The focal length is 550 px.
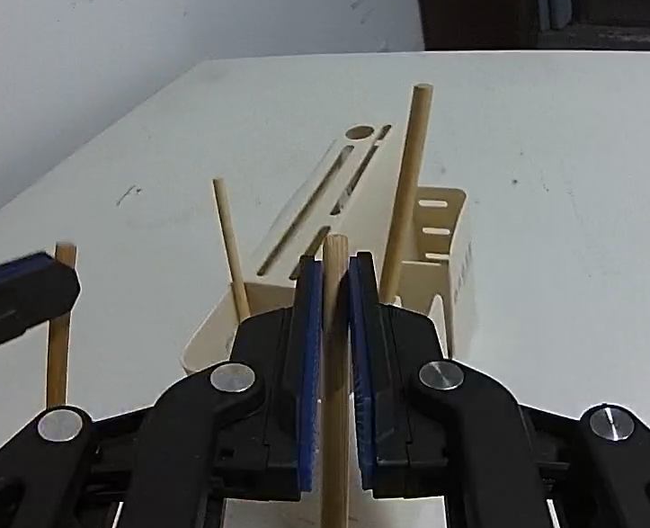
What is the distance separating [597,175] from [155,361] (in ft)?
1.501

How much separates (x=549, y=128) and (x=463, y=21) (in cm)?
186.7

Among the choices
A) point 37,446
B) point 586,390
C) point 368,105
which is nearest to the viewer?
point 37,446

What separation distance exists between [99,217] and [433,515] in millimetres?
527

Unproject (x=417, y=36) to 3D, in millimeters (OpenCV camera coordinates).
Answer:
(413, -990, 2265)

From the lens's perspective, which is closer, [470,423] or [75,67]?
[470,423]

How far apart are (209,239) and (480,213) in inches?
10.79

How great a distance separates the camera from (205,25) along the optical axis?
1150 mm

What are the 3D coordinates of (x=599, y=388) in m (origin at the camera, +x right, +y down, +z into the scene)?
(0.183, 0.093, 0.339)

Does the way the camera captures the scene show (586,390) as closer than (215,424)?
No

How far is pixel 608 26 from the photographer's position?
2.689 meters

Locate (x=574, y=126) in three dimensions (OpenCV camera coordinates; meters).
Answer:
(0.299, -0.153, 0.601)

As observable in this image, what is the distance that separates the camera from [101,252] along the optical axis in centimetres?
58.5

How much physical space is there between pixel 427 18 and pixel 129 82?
1703 millimetres

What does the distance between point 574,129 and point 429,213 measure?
35.3cm

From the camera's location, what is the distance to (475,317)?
41.0 cm

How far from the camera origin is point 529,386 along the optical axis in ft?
1.170

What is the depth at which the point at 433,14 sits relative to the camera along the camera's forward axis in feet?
7.387

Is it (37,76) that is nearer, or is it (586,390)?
(586,390)

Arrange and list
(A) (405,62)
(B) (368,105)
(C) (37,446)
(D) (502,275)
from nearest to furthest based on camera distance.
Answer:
(C) (37,446) < (D) (502,275) < (B) (368,105) < (A) (405,62)

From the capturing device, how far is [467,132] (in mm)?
639

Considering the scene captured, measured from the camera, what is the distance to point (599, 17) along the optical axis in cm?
279.8

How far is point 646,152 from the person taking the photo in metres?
0.527
